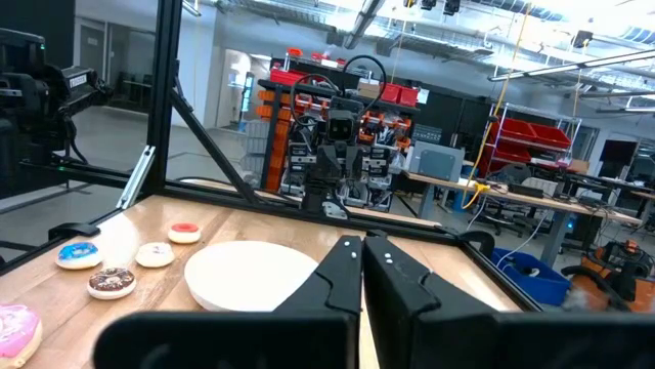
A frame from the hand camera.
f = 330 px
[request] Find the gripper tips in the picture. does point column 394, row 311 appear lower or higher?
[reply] lower
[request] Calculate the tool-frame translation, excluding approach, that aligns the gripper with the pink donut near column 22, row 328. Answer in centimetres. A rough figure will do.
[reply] left by 27 cm / down by 16 cm
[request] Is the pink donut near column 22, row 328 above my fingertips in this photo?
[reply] no
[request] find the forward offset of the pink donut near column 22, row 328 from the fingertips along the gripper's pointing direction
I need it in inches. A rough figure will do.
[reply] roughly 5 in
